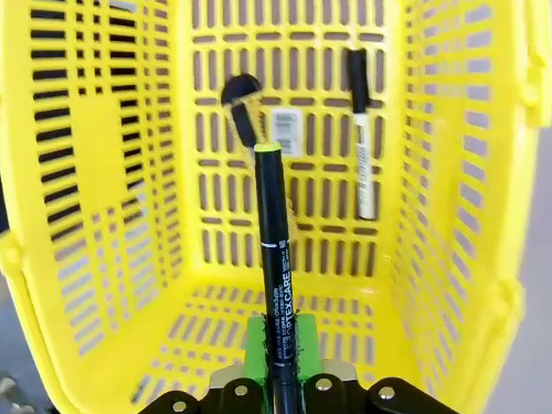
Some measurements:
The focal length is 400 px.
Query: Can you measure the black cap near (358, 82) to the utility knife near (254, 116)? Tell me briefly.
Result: The black cap near (358, 82) and the utility knife near (254, 116) are 3.5 inches apart.
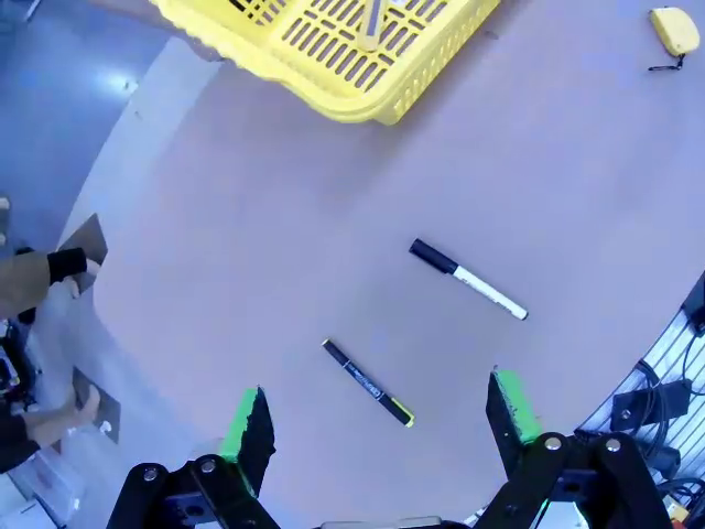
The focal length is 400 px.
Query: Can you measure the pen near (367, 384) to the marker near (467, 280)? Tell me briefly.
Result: The pen near (367, 384) and the marker near (467, 280) are 6.0 inches apart.
